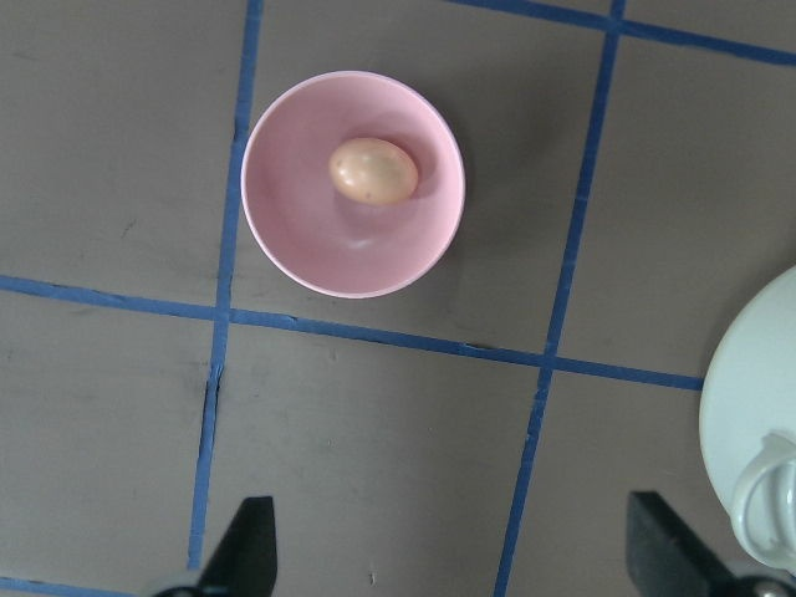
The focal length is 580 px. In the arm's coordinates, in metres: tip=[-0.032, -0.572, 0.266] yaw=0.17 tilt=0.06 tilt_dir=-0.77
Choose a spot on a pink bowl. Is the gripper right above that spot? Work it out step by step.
Pink bowl: at (350, 249)
Spot straight below the gripper: (406, 324)
Error right in the image ≈ -0.038 m
Error up in the image ≈ 0.056 m
Image right, in the arm's axes = (cos(yaw), sin(yaw)) = (cos(0.17), sin(0.17)) = (0.986, 0.169)
Image up, in the arm's axes = (-sin(yaw), cos(yaw)) = (-0.169, 0.986)
Move = error right × image right + error up × image up = -0.038 × (0.986, 0.169) + 0.056 × (-0.169, 0.986) = (-0.047, 0.049) m
Goal = tip + move = (-0.032, -0.572) + (-0.047, 0.049) = (-0.079, -0.523) m
Distance to move = √((-0.047)² + 0.049²) = 0.068 m
Lined up (within 0.02 m)? 0.068 ≥ 0.02, so no
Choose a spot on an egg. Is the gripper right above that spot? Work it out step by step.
Egg: at (371, 171)
Spot straight below the gripper: (406, 324)
Error right in the image ≈ -0.022 m
Error up in the image ≈ 0.107 m
Image right, in the arm's axes = (cos(yaw), sin(yaw)) = (cos(0.17), sin(0.17)) = (0.986, 0.169)
Image up, in the arm's axes = (-sin(yaw), cos(yaw)) = (-0.169, 0.986)
Move = error right × image right + error up × image up = -0.022 × (0.986, 0.169) + 0.107 × (-0.169, 0.986) = (-0.040, 0.102) m
Goal = tip + move = (-0.032, -0.572) + (-0.040, 0.102) = (-0.072, -0.470) m
Distance to move = √((-0.040)² + 0.102²) = 0.110 m
Lined up (within 0.02 m)? 0.110 ≥ 0.02, so no
